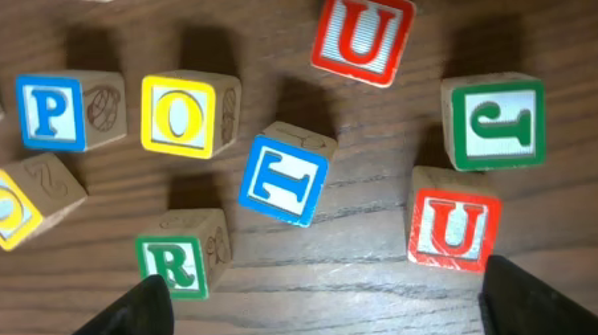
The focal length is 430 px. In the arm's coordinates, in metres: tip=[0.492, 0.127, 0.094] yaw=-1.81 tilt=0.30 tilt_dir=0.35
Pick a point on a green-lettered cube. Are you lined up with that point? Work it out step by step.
Green-lettered cube: pixel (493, 102)
Going straight down, the gripper lands at: (353, 185)
Error right in the image: about 0.050 m
Error up in the image: about 0.040 m
Image right, in the arm's axes = (cos(yaw), sin(yaw)) = (cos(-1.81), sin(-1.81)) = (-0.237, -0.972)
Image up, in the arm's axes = (-sin(yaw), cos(yaw)) = (0.972, -0.237)
Move = error right * image right + error up * image up = 0.050 * (-0.237, -0.972) + 0.040 * (0.972, -0.237) = (0.027, -0.058) m
Goal = tip + move = (0.492, 0.127) + (0.027, -0.058) = (0.519, 0.069) m
Distance to move = sqrt(0.027^2 + (-0.058)^2) = 0.064 m
Lined up (within 0.02 m)? 0.064 >= 0.02, so no
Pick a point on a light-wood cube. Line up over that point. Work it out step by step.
Light-wood cube: pixel (183, 252)
Going straight down, the gripper lands at: (353, 185)
Error right in the image: about -0.068 m
Error up in the image: about -0.025 m
Image right, in the arm's axes = (cos(yaw), sin(yaw)) = (cos(-1.81), sin(-1.81)) = (-0.237, -0.972)
Image up, in the arm's axes = (-sin(yaw), cos(yaw)) = (0.972, -0.237)
Move = error right * image right + error up * image up = -0.068 * (-0.237, -0.972) + (-0.025) * (0.972, -0.237) = (-0.008, 0.072) m
Goal = tip + move = (0.492, 0.127) + (-0.008, 0.072) = (0.484, 0.199) m
Distance to move = sqrt((-0.008)^2 + 0.072^2) = 0.072 m
Already lined up (within 0.02 m)? 0.072 >= 0.02, so no
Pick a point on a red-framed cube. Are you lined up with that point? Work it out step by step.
Red-framed cube: pixel (366, 16)
Going straight down, the gripper lands at: (353, 185)
Error right in the image: about 0.006 m
Error up in the image: about 0.068 m
Image right, in the arm's axes = (cos(yaw), sin(yaw)) = (cos(-1.81), sin(-1.81)) = (-0.237, -0.972)
Image up, in the arm's axes = (-sin(yaw), cos(yaw)) = (0.972, -0.237)
Move = error right * image right + error up * image up = 0.006 * (-0.237, -0.972) + 0.068 * (0.972, -0.237) = (0.065, -0.022) m
Goal = tip + move = (0.492, 0.127) + (0.065, -0.022) = (0.557, 0.105) m
Distance to move = sqrt(0.065^2 + (-0.022)^2) = 0.069 m
Lined up (within 0.02 m)? 0.069 >= 0.02, so no
